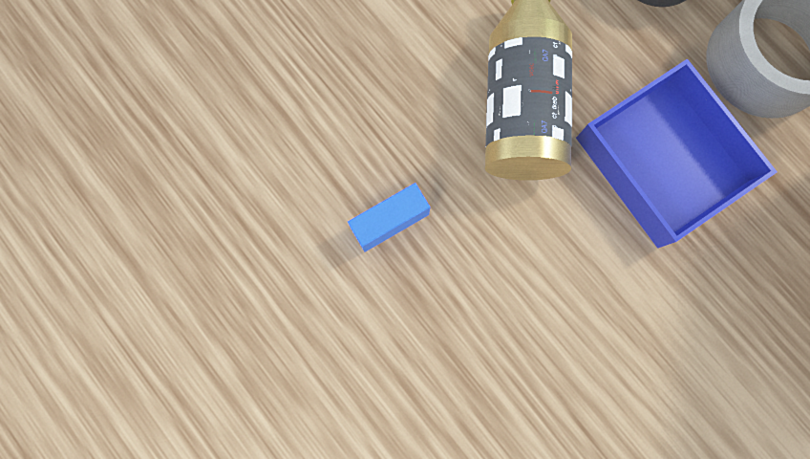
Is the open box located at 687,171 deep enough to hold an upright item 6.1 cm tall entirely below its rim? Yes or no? No.
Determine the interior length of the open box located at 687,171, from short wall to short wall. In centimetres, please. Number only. 9.9
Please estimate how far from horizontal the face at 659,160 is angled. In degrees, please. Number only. 0
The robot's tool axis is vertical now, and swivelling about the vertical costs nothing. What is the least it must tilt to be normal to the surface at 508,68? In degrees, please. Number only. 40
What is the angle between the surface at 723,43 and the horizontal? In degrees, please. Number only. 90
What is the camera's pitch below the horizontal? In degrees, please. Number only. 80
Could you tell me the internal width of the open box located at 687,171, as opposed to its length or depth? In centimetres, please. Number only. 8.7
